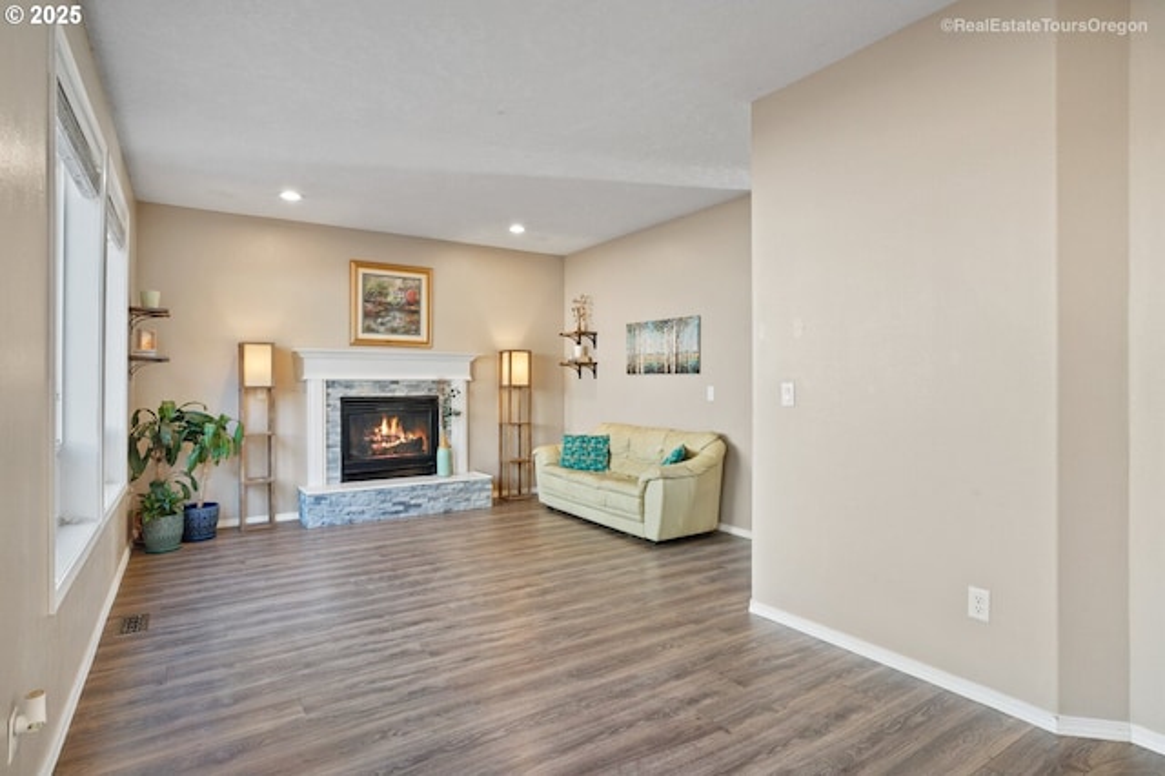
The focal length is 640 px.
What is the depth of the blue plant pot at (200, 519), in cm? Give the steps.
Endpoints: (204, 502), (203, 541)
Actual span ≈ 30.9 cm
Span in pixels = √((204 − 203)² + (541 − 502)²) = 39 px
Depth = focal length × actual span ÷ span in pixels = 640 × 30.9 ÷ 39 = 507.1 cm
